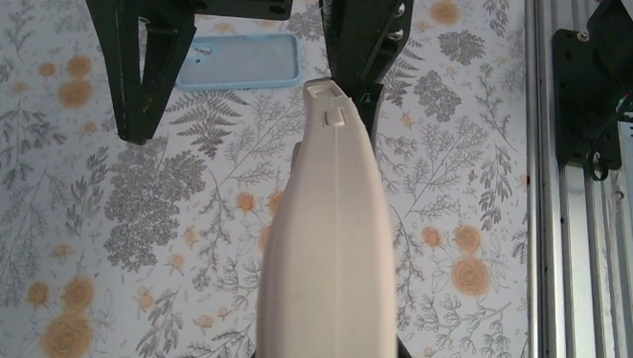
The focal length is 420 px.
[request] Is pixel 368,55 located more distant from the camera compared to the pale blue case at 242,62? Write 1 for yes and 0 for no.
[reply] 0
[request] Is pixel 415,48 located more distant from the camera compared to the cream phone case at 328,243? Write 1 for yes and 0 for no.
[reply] 1
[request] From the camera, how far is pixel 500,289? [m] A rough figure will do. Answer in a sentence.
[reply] Measured from the camera, pixel 500,289 is 0.42 m away.
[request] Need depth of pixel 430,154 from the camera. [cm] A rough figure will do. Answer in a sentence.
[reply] The distance from the camera to pixel 430,154 is 48 cm.
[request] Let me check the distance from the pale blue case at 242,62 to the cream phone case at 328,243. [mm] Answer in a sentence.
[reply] The 3D distance between the pale blue case at 242,62 and the cream phone case at 328,243 comes to 489 mm.
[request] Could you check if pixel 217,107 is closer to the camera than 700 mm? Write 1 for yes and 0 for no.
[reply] 1
